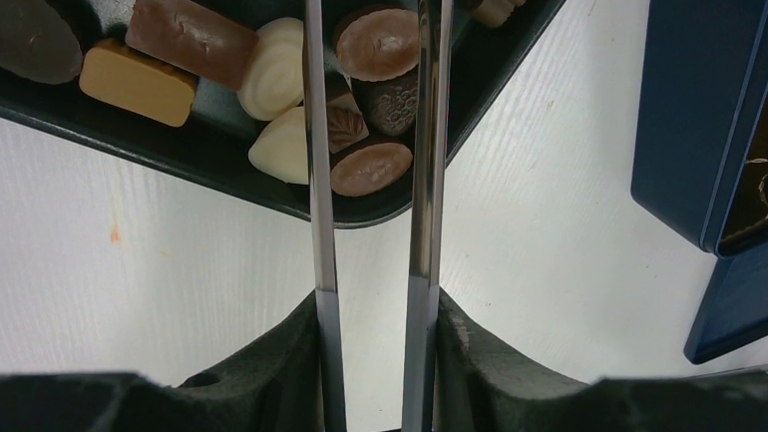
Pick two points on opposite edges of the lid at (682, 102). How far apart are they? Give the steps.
Actual size ≈ 5.6 cm
Opposite edges: (642, 91), (755, 124)
Apparent size = √((755 − 642)² + (124 − 91)²) = 118 px
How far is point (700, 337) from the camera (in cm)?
42.1
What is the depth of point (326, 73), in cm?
16.5
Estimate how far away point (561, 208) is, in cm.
25.8
